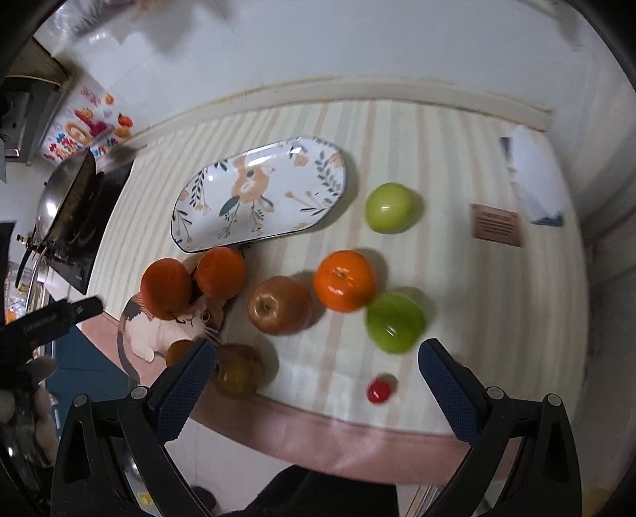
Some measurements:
Along the camera's viewing axis, the small red fruit near 377,392 is 8.3 in out.
Relative to the camera, the brown card near 496,225 sits at a depth of 9.5 in.
The mandarin near 343,280 lies at roughly 8.9 in from the camera.
Between the red apple near 278,304 and the empty oval plate near 258,195, the distance is 7.1 in.
